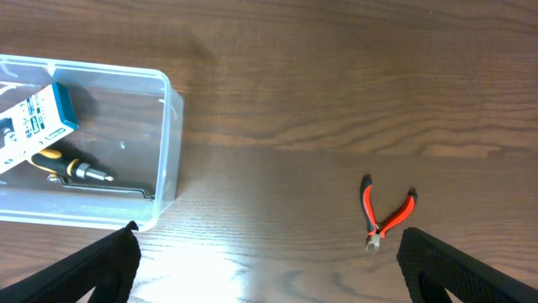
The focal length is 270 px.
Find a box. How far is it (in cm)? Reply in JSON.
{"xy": [128, 102], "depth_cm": 40.7}
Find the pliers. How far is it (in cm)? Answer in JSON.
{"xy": [378, 231], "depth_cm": 40.5}
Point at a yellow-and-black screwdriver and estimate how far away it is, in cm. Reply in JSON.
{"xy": [47, 160], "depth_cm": 37.6}
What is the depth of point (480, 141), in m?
0.41
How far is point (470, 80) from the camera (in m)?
0.41
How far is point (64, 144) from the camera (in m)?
0.41
